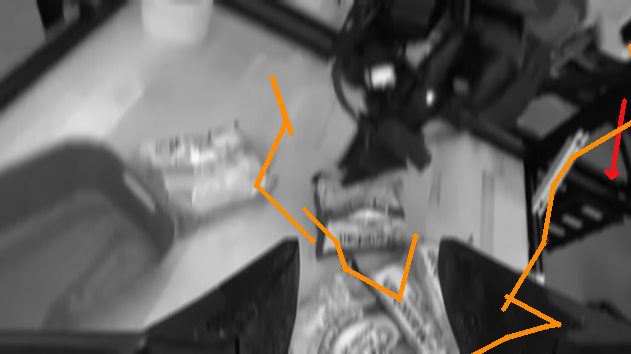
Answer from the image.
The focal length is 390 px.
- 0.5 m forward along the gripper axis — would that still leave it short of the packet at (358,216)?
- No
